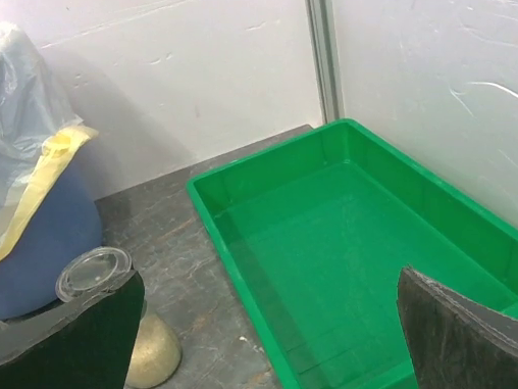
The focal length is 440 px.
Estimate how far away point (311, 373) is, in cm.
39.4
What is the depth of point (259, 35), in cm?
66.1
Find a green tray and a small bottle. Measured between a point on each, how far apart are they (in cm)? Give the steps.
Green tray: pixel (326, 211), depth ~ 56.0 cm
Small bottle: pixel (101, 263), depth ~ 36.1 cm
Difference across the image ~ 21.5 cm
Depth difference = 56.0 - 36.1 = 19.9 cm
Distance = sqrt(difference across the image**2 + depth difference**2) = sqrt(21.5**2 + 19.9**2) = 29.3 cm
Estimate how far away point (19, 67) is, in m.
0.403
